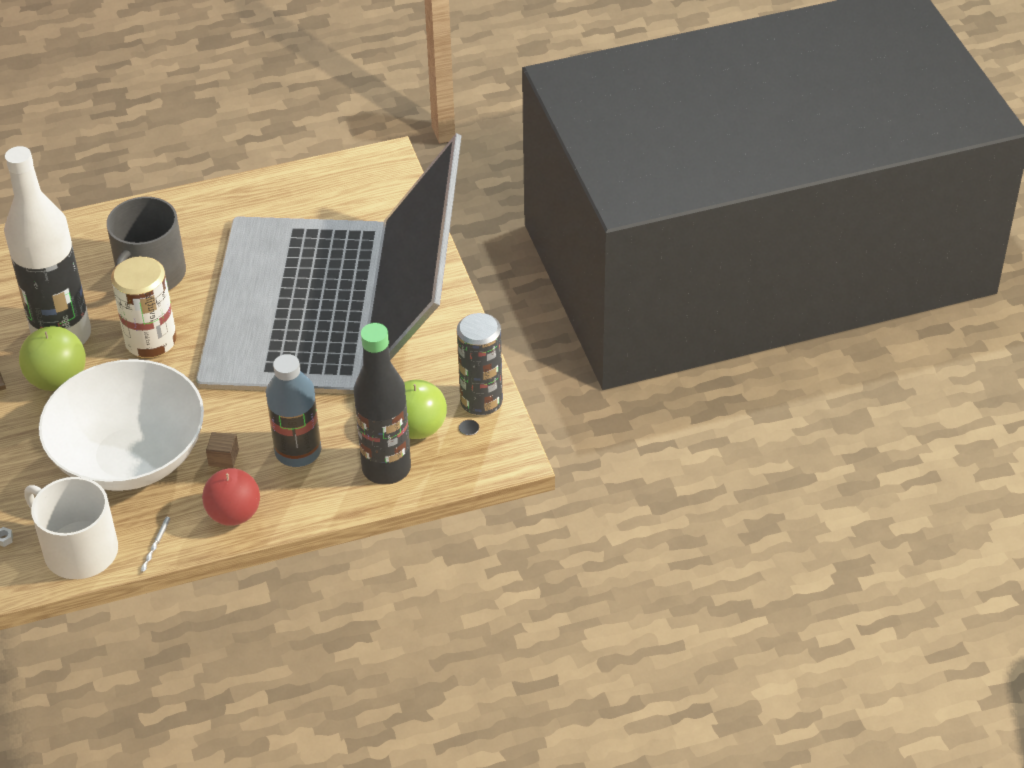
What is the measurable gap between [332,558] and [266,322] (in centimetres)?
91.7

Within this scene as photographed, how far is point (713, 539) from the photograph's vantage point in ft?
11.749

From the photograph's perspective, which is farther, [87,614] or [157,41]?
[157,41]

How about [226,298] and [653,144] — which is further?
[653,144]

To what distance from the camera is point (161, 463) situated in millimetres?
2577

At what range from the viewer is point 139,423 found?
2622mm

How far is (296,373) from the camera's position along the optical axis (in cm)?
248.4

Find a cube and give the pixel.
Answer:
[222, 450]

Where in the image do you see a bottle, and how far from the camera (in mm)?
[381, 411], 2460 mm

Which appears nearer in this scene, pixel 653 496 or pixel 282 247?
pixel 282 247

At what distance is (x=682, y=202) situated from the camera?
11.719ft

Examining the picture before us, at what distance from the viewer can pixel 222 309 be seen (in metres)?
2.746

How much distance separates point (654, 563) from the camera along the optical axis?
3549 millimetres

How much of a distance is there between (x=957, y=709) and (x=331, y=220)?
1.286 metres

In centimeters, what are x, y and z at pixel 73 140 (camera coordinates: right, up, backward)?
(-88.7, 49.3, -430.8)

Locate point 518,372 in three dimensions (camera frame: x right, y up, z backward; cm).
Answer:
(1.2, 2.1, -385.0)

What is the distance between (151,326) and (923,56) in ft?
5.717

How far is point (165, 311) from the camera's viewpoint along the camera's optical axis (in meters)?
2.664

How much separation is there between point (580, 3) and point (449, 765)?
76.13 inches
